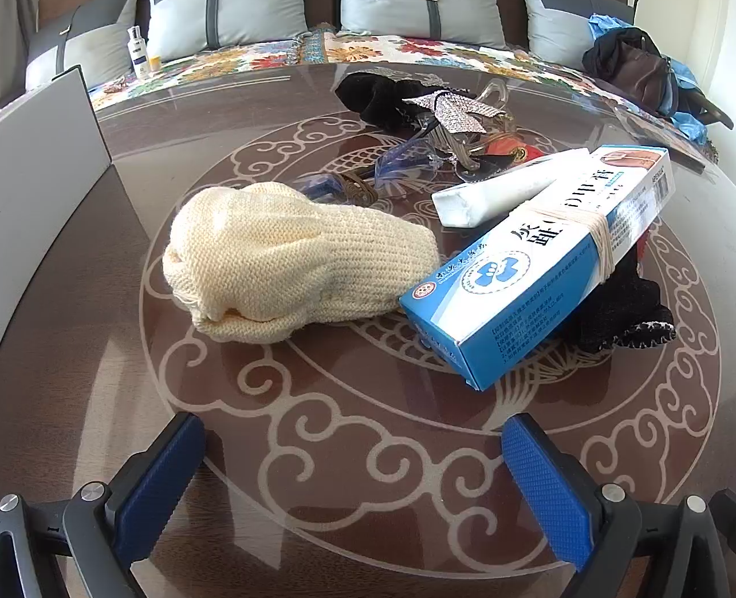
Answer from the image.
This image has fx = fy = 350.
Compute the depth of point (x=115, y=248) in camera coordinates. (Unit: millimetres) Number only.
166
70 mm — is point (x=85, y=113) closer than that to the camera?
no
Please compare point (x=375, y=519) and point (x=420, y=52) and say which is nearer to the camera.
point (x=375, y=519)
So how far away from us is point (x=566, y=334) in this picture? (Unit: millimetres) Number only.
139
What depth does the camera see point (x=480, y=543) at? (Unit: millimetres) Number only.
89
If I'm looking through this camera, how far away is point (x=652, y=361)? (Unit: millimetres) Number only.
132
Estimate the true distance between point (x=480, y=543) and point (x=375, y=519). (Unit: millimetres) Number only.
36
